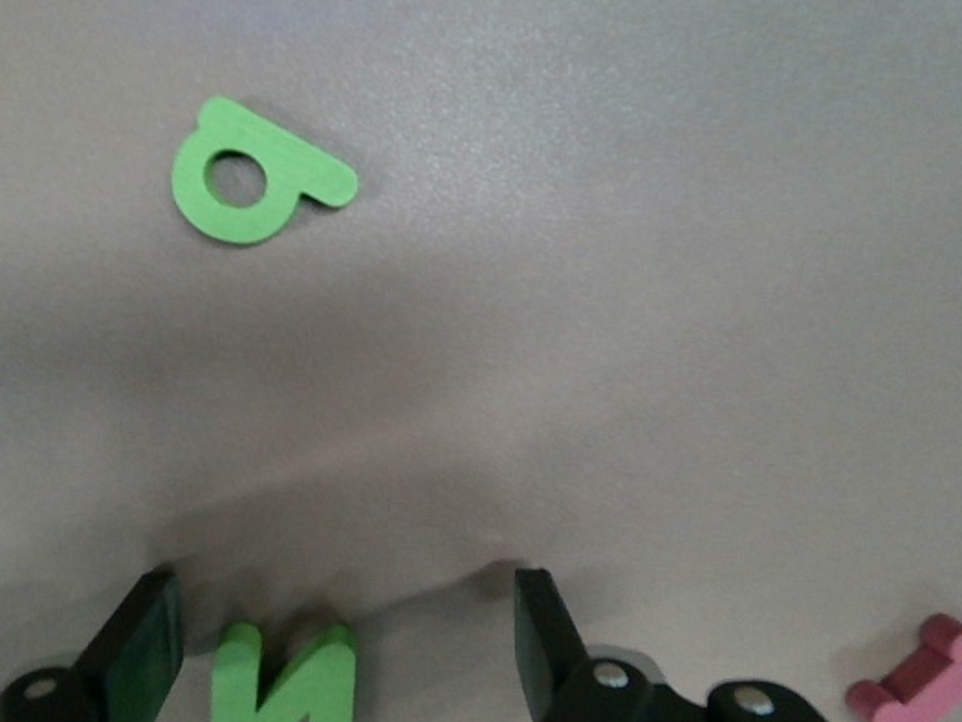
The green p-shaped letter @ <248, 171> is positioned to the gripper's left.
The pink letter @ <920, 686> lies to the gripper's right.
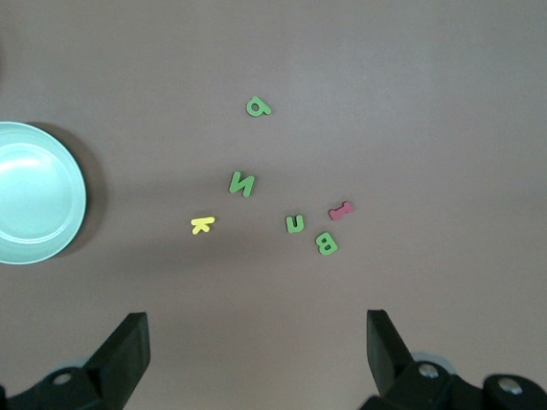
The green letters @ <323, 249> is positioned to the gripper's right.
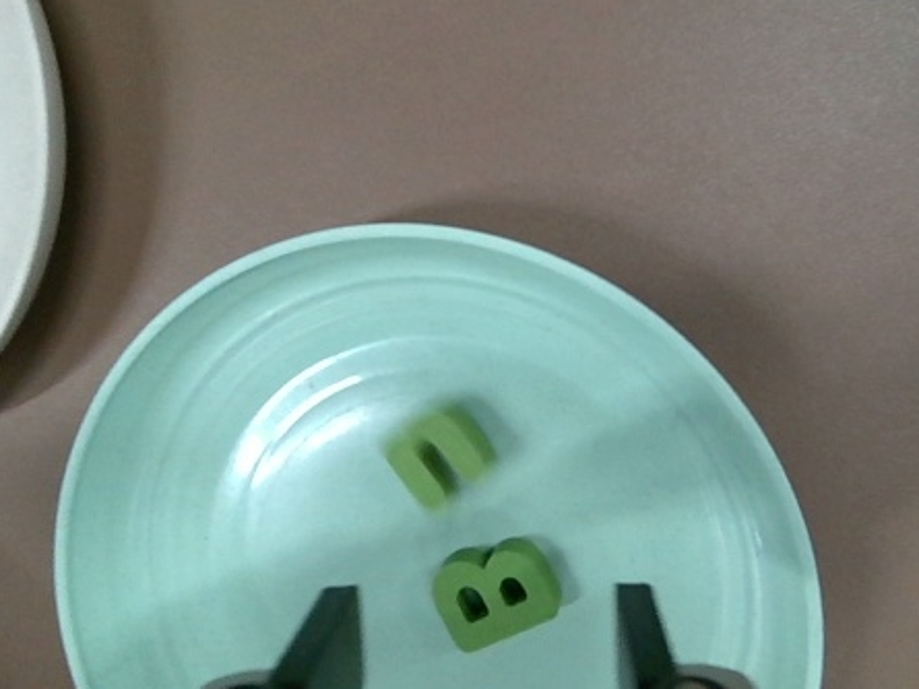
The mint green plate @ <226, 512> is positioned to the gripper's left.
